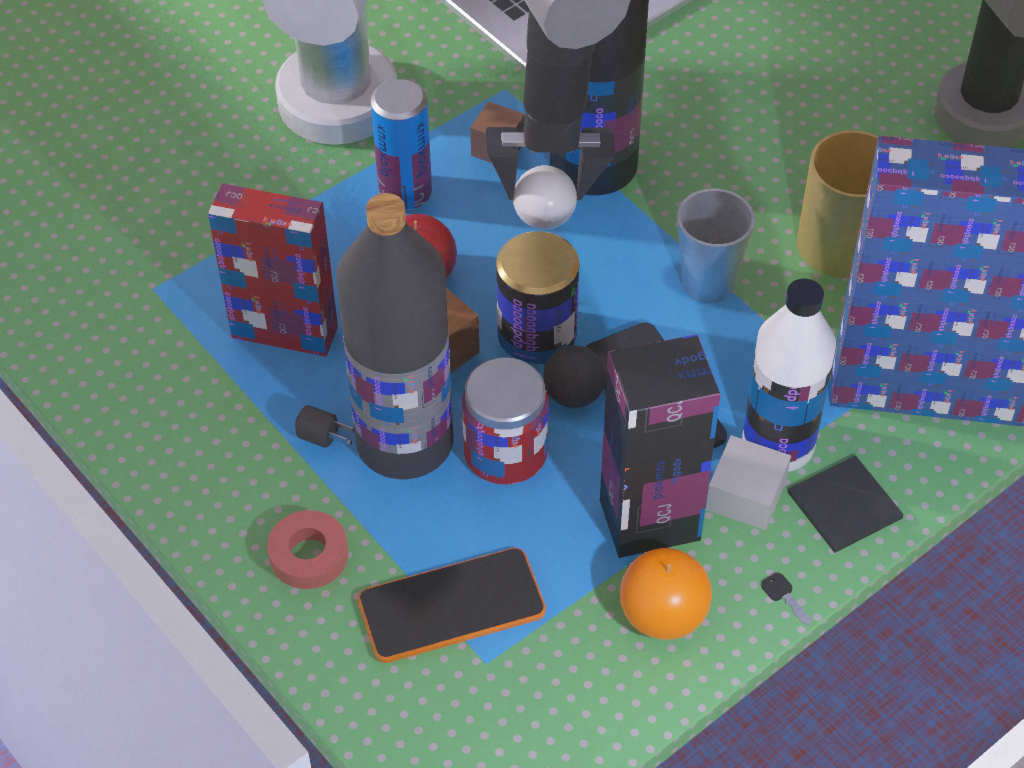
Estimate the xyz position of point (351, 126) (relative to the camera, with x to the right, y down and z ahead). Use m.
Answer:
(-0.161, -0.258, 1.978)

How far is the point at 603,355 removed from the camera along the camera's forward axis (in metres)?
1.827

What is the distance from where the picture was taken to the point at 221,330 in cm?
185.7

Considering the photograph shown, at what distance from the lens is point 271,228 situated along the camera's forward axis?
170.5 centimetres

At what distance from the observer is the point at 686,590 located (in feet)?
5.283

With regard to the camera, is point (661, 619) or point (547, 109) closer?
point (661, 619)

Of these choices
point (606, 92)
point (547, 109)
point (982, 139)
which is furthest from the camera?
point (982, 139)

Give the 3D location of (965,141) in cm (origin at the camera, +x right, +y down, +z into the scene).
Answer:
(45.6, -24.4, 198.7)

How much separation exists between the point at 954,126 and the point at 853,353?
0.369 meters

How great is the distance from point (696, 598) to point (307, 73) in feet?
2.280

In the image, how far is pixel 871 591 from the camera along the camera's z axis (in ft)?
5.594

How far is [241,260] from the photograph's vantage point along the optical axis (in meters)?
1.752

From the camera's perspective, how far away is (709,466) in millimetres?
1623

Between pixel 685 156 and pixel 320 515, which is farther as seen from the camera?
pixel 685 156

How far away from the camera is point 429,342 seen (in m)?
1.616

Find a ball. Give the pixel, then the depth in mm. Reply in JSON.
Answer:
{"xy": [574, 376], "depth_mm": 1759}

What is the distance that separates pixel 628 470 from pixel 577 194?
34.2cm

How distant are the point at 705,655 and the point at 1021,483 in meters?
1.075

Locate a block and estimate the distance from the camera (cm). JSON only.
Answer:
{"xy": [748, 482], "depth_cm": 170.5}
